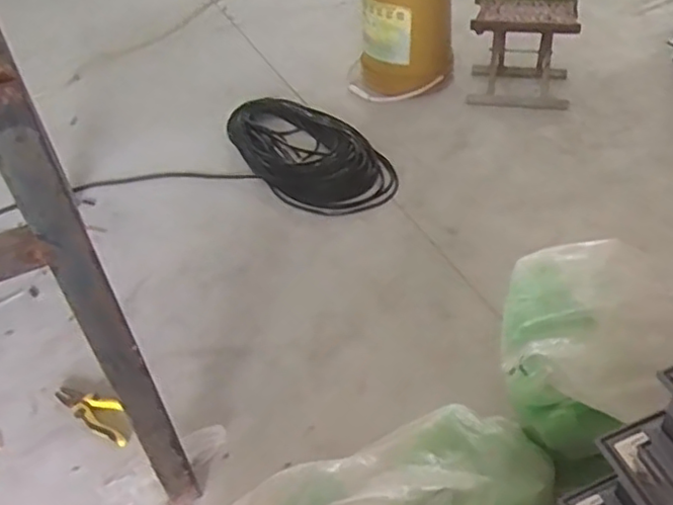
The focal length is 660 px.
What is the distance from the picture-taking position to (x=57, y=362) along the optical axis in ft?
4.50

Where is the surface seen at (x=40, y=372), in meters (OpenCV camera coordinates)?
(-0.561, 0.232, 1.363)

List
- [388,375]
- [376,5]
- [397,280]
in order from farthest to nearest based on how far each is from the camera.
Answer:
1. [376,5]
2. [397,280]
3. [388,375]

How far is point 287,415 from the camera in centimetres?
123.5

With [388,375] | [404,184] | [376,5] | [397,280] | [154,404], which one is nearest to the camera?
[154,404]

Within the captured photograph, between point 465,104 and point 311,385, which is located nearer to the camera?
point 311,385

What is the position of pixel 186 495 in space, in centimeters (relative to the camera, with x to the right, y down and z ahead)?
(-23.2, 38.4, 108.9)

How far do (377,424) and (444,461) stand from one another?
0.29 meters

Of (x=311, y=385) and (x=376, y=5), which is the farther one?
(x=376, y=5)

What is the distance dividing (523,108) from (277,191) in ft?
2.55

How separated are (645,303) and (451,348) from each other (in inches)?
16.51

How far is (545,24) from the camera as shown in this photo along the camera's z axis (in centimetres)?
184.7

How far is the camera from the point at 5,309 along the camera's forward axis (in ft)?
4.63

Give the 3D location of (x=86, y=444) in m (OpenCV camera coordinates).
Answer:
(-0.417, 0.326, 1.190)

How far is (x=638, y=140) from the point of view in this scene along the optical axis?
1.79 metres

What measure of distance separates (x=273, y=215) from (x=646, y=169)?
38.39 inches

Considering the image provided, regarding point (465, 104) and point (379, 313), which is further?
point (465, 104)

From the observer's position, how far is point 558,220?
5.252 ft

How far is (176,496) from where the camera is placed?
108.5 centimetres

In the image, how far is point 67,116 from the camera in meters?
2.28

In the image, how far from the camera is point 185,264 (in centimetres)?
155.2

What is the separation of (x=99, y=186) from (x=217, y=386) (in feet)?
2.31

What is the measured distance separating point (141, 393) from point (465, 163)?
3.778ft
